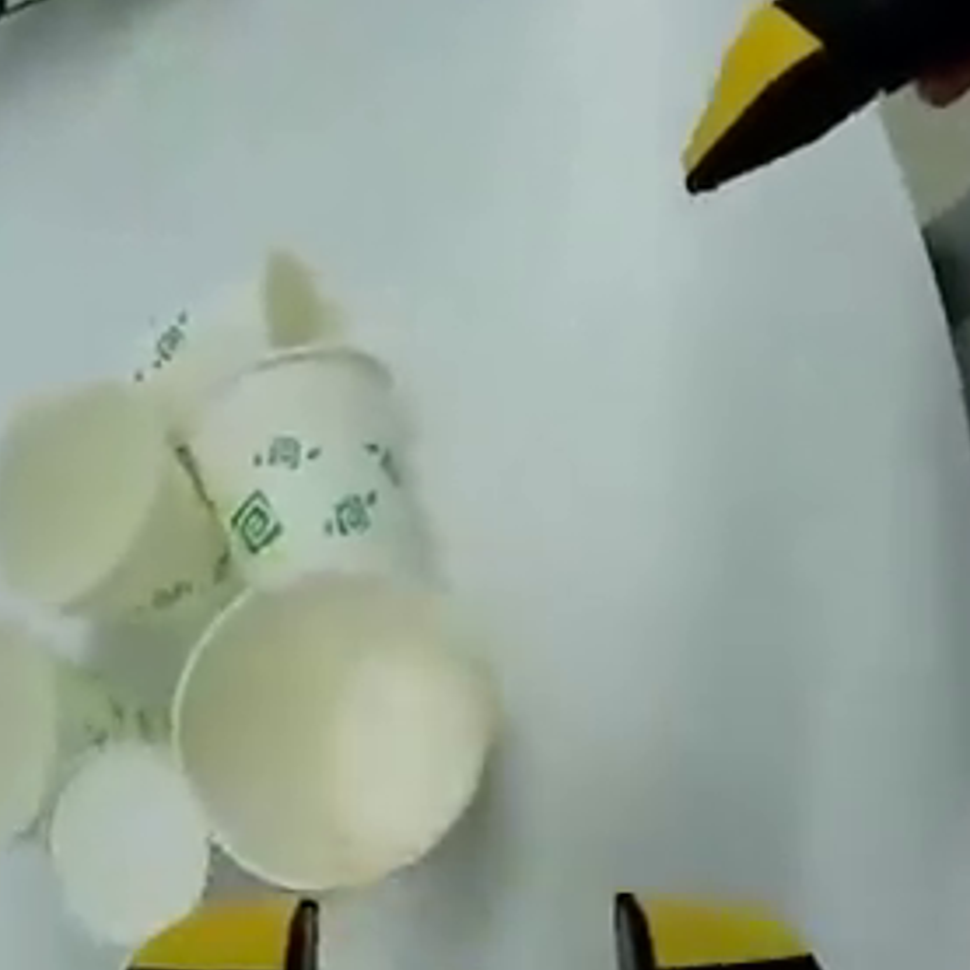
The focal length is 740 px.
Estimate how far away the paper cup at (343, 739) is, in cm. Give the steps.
True size ≈ 7.1 cm
Endpoints: (269, 590), (405, 862)
Size in the image = √((405 - 269)² + (862 - 590)²) = 304 px
Distance = focal length × true size / size in the image = 740 × 7.1 / 304 = 17.3 cm
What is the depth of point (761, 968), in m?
0.078
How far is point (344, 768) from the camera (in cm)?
16.5
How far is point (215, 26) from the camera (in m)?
0.433
